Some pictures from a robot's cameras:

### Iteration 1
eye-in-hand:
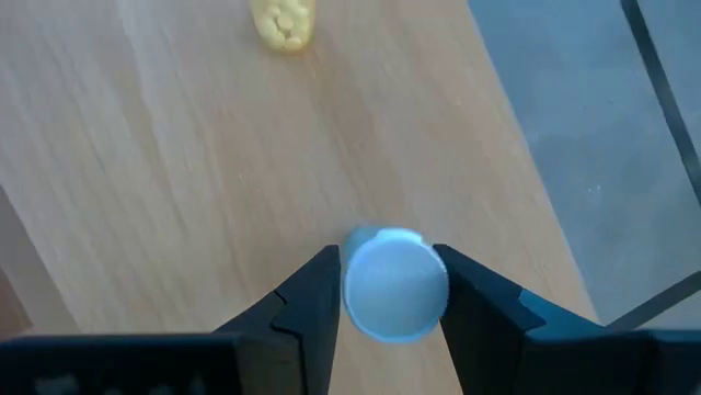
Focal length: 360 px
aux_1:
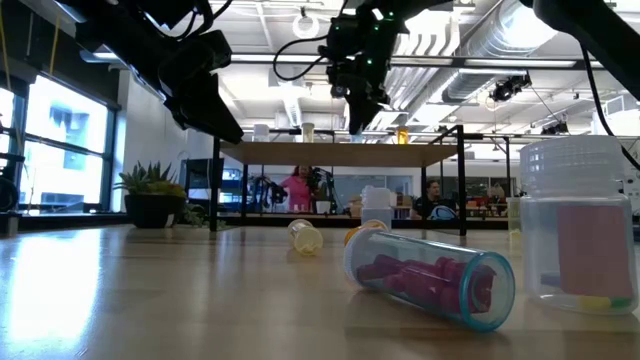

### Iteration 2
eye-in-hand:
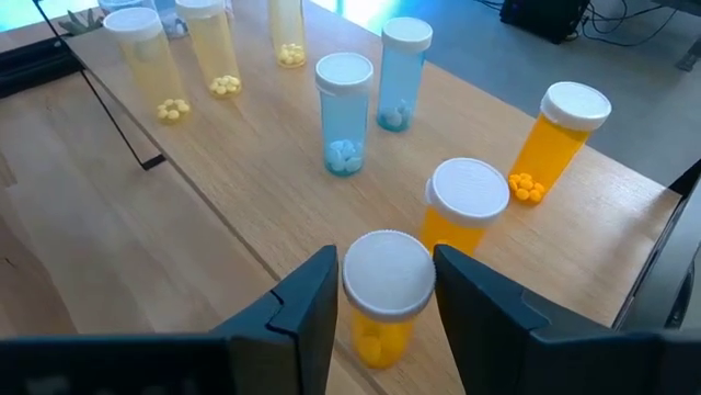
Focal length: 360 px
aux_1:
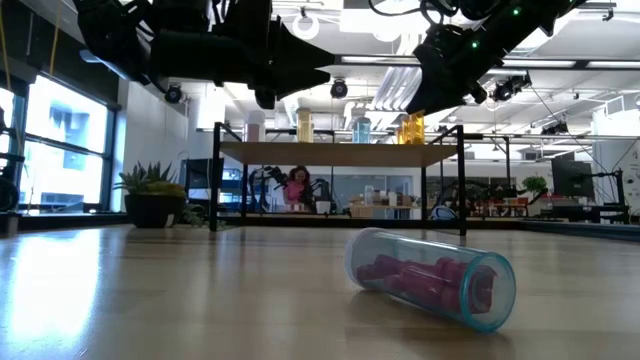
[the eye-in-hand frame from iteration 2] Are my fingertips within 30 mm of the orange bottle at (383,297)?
Yes
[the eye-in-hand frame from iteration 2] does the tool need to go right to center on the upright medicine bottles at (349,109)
No
